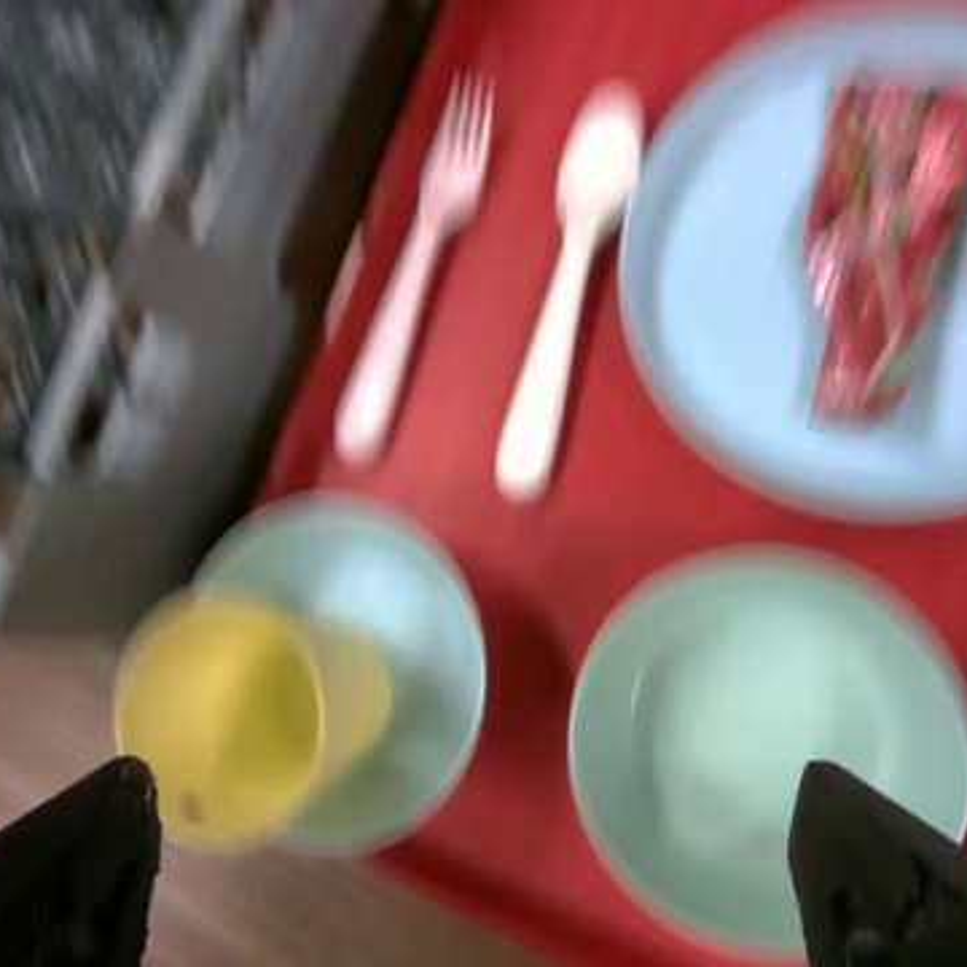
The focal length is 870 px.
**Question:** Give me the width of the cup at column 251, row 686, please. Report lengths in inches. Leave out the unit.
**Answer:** 3.3

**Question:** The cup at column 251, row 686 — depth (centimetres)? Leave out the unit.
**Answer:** 28.8

